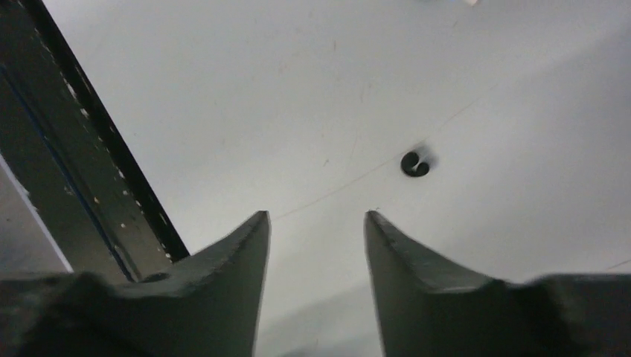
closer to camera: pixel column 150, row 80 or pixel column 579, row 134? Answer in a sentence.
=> The nearer to the camera, of pixel column 150, row 80 and pixel column 579, row 134, is pixel column 579, row 134.
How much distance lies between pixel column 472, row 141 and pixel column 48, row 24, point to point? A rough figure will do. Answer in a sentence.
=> The estimated distance from pixel column 48, row 24 to pixel column 472, row 141 is 0.45 meters.
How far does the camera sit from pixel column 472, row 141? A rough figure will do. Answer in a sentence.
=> The estimated depth of pixel column 472, row 141 from the camera is 0.30 meters.
